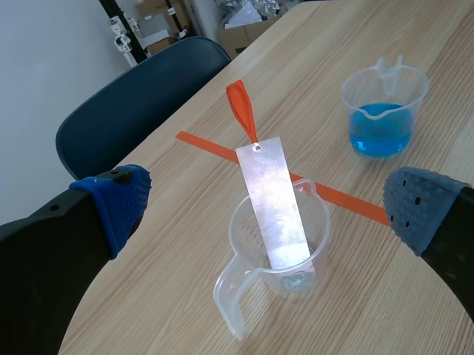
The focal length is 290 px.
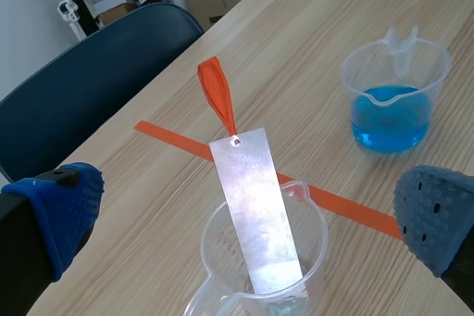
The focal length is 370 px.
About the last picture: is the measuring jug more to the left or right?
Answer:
right
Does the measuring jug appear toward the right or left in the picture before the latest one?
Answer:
right
